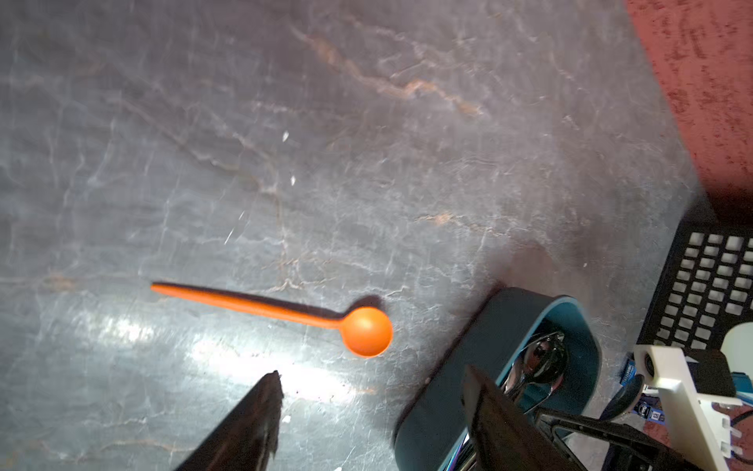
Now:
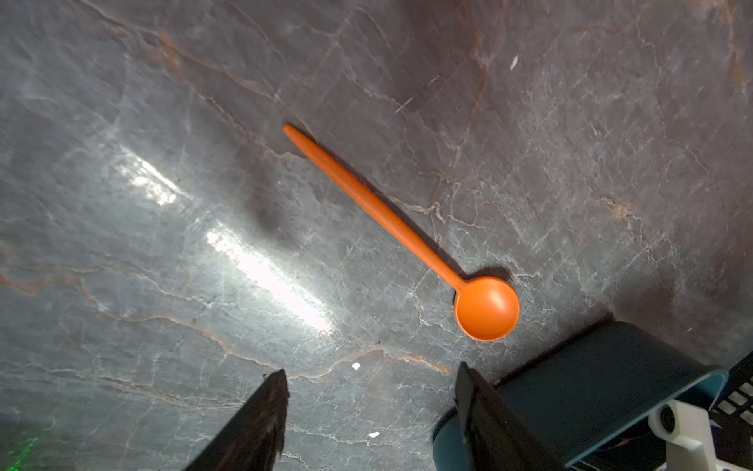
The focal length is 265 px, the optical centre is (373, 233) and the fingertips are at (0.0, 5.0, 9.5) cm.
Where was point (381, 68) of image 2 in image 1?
[202, 226]
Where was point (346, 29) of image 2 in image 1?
[168, 218]
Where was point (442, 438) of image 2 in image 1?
[398, 449]
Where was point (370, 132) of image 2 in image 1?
[213, 262]
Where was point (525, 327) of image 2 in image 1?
[421, 328]
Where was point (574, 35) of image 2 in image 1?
[325, 148]
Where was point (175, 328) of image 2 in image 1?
[123, 449]
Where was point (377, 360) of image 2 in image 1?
[303, 407]
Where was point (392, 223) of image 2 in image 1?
[259, 307]
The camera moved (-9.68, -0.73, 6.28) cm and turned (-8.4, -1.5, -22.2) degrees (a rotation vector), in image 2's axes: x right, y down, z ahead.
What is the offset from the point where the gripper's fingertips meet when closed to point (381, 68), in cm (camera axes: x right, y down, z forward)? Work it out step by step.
Same point in image 1: (202, 226)
Lens distortion: small
Corrected for the turn = (202, 226) rotated by (8.4, 1.5, 22.2) degrees = (229, 124)
Disparity in x = 229 − 381 = -152 px
Pixels from centre = 229 − 373 = -144 px
Depth = (focal length × move right − pixels from centre × move ahead) / disparity = (265 × (-9.68) − (-144) × 6.28) / (-152) = (-2565.2 − (-904.32)) / (-152) = -1660.88 / (-152) = 10.9 cm
Right of the camera ≈ 0.3 cm
Down from the camera ≈ -6.3 cm
Offset = (right, down, depth) − fingertips = (0.3, -6.3, 10.9) − (0.0, 5.0, 9.5) = (0.3, -11.3, 1.4) cm
Would closing now pinch that exact spot? no
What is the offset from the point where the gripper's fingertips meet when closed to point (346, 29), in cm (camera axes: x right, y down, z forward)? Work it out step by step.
Same point in image 1: (168, 218)
Lens distortion: small
Corrected for the turn = (168, 218) rotated by (8.4, 1.5, 22.2) degrees = (199, 103)
Disparity in x = 199 − 346 = -147 px
Pixels from centre = 199 − 373 = -174 px
Depth = (focal length × move right − pixels from centre × move ahead) / disparity = (265 × (-9.68) − (-174) × 6.28) / (-147) = (-2565.2 − (-1092.72)) / (-147) = -1472.48 / (-147) = 10.0 cm
Right of the camera ≈ -1.0 cm
Down from the camera ≈ -7.2 cm
Offset = (right, down, depth) − fingertips = (-1.0, -7.2, 10.0) − (0.0, 5.0, 9.5) = (-1.0, -12.2, 0.5) cm
Would closing now pinch that exact spot? no
